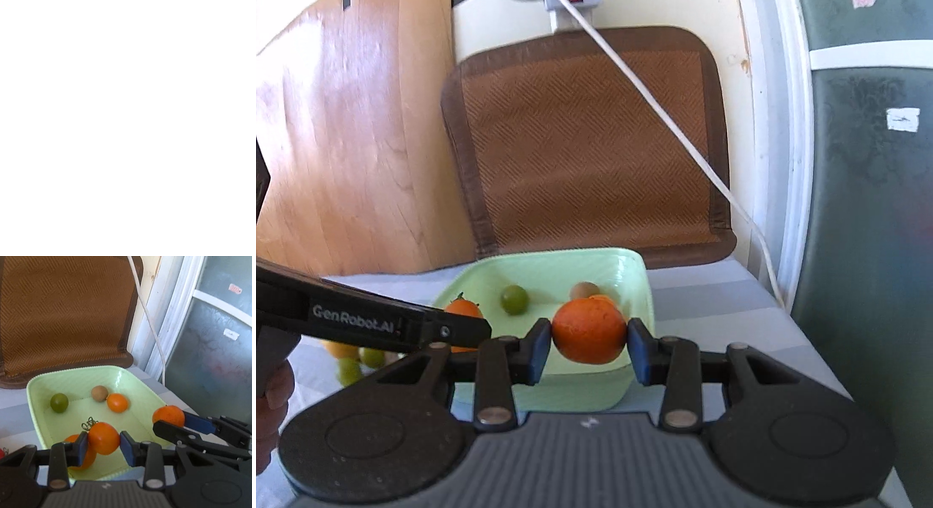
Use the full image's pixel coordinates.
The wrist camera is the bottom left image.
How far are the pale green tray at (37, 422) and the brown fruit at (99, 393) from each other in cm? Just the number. 12.9
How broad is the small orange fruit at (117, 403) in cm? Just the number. 3.6
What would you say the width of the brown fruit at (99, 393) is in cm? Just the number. 2.8
